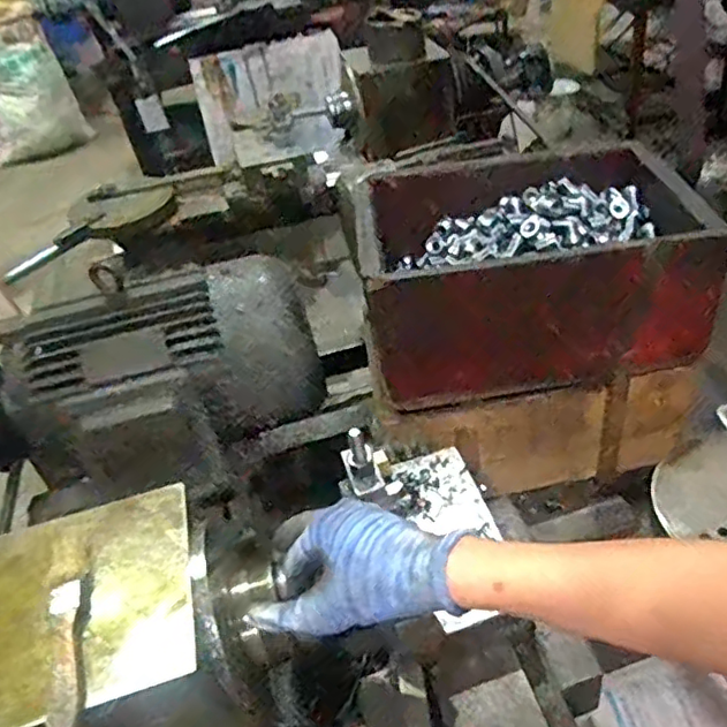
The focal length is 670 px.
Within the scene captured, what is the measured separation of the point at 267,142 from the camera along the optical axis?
51.97 inches

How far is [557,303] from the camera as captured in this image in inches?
25.98

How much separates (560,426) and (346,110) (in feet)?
2.736

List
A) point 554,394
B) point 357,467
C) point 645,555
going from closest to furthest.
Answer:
point 645,555 < point 357,467 < point 554,394

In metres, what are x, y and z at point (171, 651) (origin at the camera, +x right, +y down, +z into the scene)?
(-0.112, 0.169, 0.395)

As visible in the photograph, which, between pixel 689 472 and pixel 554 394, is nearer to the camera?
pixel 689 472

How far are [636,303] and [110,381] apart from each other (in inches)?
20.42

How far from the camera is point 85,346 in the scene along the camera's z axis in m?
0.700

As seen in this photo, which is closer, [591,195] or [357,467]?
[357,467]

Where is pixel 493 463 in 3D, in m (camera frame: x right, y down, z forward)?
(0.151, 0.116, 0.760)

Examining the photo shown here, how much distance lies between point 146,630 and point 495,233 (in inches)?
21.68

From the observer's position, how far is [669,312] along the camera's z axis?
2.131 feet

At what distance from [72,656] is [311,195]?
40.20 inches

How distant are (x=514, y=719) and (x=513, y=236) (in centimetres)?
50.0

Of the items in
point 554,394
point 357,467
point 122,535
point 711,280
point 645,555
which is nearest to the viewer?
point 645,555

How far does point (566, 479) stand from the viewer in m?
0.789

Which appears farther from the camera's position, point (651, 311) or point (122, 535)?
point (651, 311)

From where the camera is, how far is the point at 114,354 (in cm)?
70.1

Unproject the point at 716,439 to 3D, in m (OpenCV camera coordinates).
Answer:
(0.350, 0.074, 0.628)

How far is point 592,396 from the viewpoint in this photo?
2.368ft

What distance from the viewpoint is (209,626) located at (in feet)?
1.365

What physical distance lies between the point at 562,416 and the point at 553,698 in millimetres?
340

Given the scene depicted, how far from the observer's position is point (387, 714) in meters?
0.489
